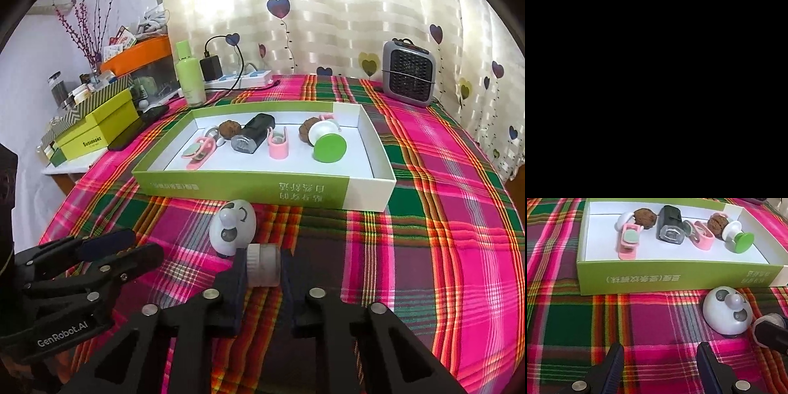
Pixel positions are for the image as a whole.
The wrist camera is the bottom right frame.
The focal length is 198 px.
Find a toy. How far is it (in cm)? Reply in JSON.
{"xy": [728, 314], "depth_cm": 15.1}
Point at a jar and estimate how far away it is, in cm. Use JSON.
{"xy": [769, 320], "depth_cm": 14.3}
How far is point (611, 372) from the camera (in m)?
0.088
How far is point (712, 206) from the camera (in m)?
0.272
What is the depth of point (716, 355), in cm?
14.5
